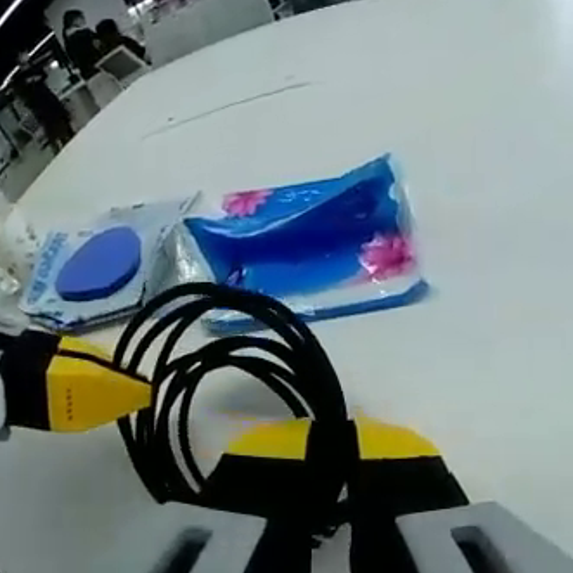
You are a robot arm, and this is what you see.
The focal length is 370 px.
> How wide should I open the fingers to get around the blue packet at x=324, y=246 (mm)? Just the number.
126
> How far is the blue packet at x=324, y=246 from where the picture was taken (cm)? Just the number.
20.6
